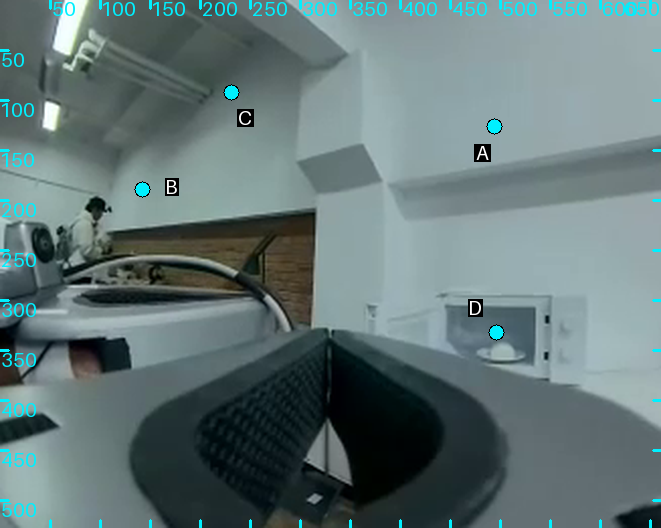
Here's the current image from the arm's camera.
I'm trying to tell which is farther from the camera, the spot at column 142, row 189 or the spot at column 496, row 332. It's the spot at column 142, row 189.
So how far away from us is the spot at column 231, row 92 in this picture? I'd say 244.0 centimetres.
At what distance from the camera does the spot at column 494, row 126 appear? I'd estimate 100.8 centimetres.
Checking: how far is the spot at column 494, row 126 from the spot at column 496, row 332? 75.4 centimetres
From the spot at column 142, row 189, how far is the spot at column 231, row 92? Roughly 219.8 centimetres.
